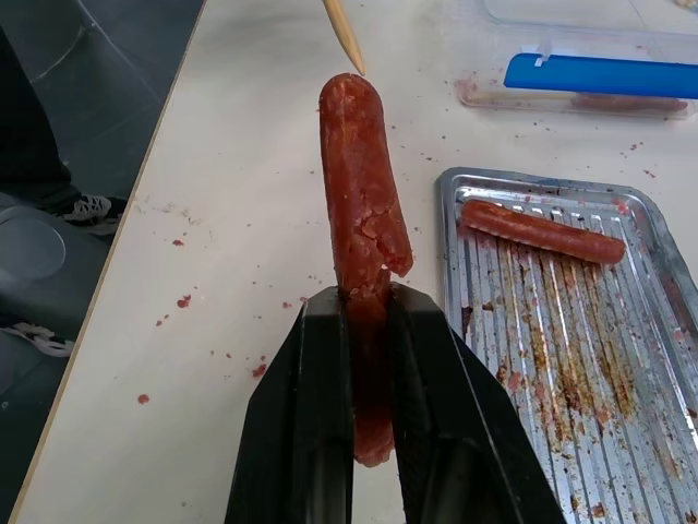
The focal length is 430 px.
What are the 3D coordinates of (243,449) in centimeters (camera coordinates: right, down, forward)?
(-1.4, 2.7, 6.0)

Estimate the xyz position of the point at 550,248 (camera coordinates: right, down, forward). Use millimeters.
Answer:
(119, -8, 244)

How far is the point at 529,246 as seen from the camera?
0.252 m

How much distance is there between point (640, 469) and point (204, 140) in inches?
11.81

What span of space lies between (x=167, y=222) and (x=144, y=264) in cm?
3.0

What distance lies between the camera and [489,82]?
0.335 meters

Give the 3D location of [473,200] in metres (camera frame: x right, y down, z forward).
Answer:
(0.077, -0.036, 0.250)

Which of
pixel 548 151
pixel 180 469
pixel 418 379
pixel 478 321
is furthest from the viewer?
pixel 548 151

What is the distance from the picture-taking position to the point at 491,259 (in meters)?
0.245

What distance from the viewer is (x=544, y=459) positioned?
0.186 meters

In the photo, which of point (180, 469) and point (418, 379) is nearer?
point (418, 379)

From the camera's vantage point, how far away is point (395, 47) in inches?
14.34

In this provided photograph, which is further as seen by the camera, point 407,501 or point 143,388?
point 143,388

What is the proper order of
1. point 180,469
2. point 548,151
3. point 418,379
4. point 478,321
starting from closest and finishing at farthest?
point 418,379 < point 180,469 < point 478,321 < point 548,151

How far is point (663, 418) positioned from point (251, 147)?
273 millimetres

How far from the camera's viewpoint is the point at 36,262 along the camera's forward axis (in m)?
0.359

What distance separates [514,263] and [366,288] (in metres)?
0.186

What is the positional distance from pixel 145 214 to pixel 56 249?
0.623 ft

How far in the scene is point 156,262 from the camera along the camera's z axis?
0.231m

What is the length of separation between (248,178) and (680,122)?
33.8cm

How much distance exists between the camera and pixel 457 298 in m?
0.223

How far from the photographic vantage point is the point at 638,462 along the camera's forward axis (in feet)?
0.617

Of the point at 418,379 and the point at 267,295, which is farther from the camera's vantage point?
the point at 267,295
